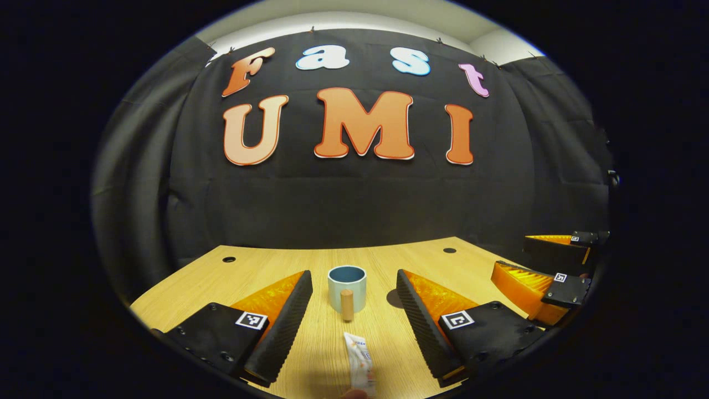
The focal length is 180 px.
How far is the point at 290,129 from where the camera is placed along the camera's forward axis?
68.4cm

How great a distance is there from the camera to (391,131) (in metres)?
0.706

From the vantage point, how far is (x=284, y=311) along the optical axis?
0.272 feet

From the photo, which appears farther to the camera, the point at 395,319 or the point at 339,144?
the point at 339,144

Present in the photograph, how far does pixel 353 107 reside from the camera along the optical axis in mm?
682

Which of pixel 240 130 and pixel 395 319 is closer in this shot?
pixel 395 319

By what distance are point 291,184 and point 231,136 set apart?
0.431 metres

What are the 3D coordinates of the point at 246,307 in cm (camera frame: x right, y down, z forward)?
(-6.8, 7.6, 7.8)

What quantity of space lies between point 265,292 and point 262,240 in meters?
0.760

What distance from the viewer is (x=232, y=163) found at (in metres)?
0.682

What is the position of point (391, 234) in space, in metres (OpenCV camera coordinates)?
(0.169, 0.166, 0.780)

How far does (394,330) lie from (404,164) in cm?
69.0

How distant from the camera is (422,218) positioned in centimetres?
77.5

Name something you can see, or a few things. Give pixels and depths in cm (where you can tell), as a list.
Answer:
- desk [266,266]: 53.8 cm
- cup [345,284]
- toothpaste [359,363]

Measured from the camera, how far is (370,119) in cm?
69.5

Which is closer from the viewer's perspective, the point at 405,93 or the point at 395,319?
the point at 395,319

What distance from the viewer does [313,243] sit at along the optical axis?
0.769m

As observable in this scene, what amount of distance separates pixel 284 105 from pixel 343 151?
38.9 centimetres
